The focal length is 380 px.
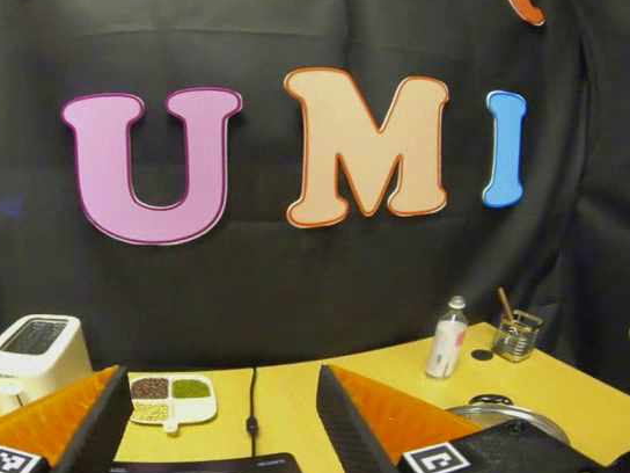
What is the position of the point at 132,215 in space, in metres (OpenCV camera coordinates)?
(-0.290, -0.036, 0.539)

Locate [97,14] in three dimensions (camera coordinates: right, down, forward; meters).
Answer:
(-0.342, -0.427, 0.435)

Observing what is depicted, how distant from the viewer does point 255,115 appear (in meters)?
0.565

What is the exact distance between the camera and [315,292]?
27.25 inches

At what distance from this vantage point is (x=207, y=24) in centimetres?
50.2

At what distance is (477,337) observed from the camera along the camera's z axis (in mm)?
825

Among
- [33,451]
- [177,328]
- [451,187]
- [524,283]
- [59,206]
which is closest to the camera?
[33,451]

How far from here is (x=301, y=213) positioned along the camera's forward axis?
631 mm

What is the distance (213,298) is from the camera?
627 millimetres

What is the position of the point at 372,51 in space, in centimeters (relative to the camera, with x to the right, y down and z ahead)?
(12.5, -37.7, 60.3)

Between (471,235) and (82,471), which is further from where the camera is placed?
(471,235)

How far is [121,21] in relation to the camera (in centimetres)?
45.2

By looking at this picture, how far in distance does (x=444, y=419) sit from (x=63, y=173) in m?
0.613

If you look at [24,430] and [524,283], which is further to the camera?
[524,283]

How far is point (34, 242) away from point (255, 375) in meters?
0.496

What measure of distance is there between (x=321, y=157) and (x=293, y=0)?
0.331 metres

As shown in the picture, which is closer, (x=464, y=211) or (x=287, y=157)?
(x=287, y=157)

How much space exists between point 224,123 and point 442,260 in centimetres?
55.1

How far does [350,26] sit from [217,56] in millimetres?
260

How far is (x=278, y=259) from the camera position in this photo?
25.39 inches

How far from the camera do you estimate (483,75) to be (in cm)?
70.1

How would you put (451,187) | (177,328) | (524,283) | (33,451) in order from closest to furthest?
1. (33,451)
2. (177,328)
3. (451,187)
4. (524,283)
